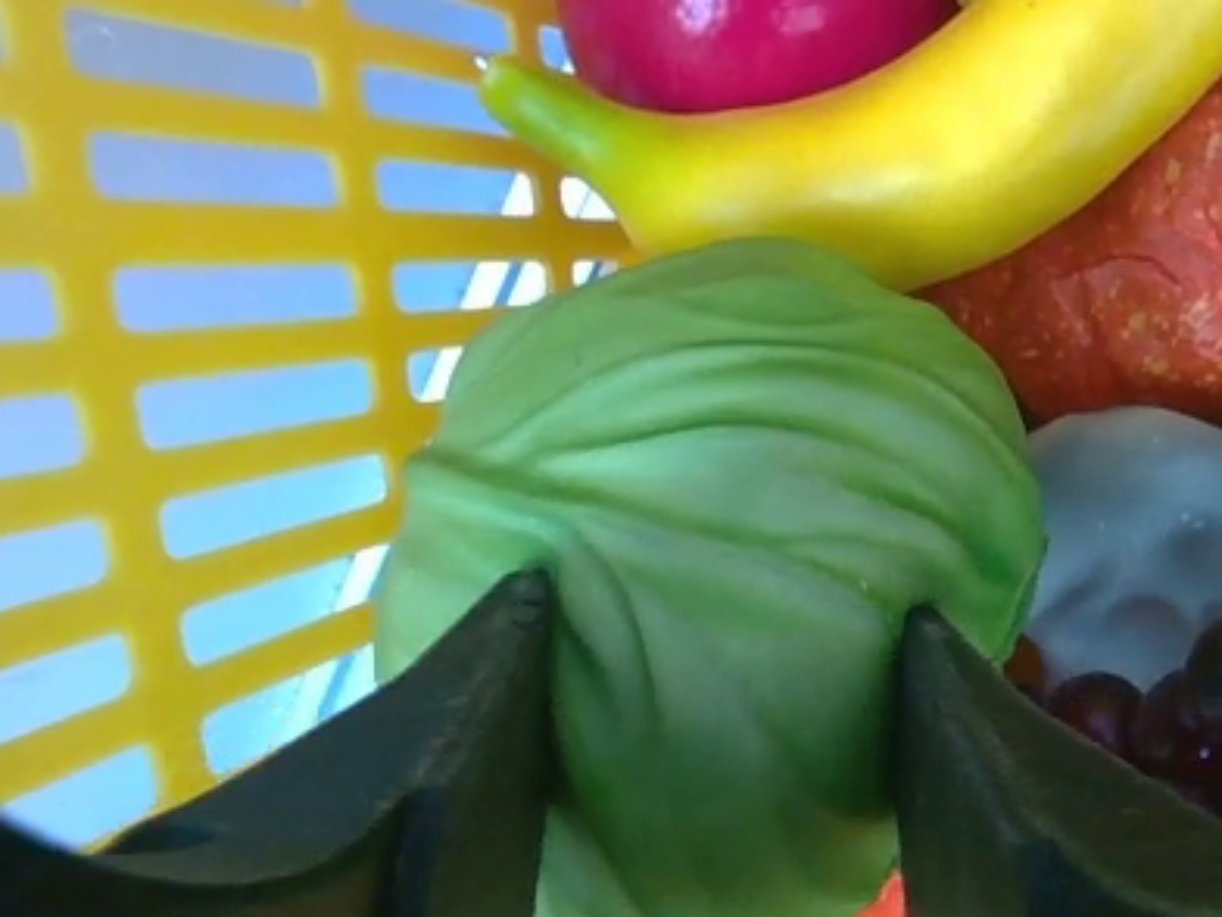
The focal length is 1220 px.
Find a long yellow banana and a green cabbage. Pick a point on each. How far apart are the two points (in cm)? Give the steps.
Long yellow banana: pixel (927, 166), depth ≈ 17.7 cm
Green cabbage: pixel (749, 447), depth ≈ 13.4 cm
Gap in the image plane ≈ 4.9 cm
Depth gap = 17.7 − 13.4 = 4.3 cm
Straight-line distance = √(gap in the image plane² + depth gap²) = √(4.9² + 4.3²) = 6.5 cm
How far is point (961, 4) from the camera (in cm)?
20.1
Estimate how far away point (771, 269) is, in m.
0.15
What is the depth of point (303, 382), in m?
0.18
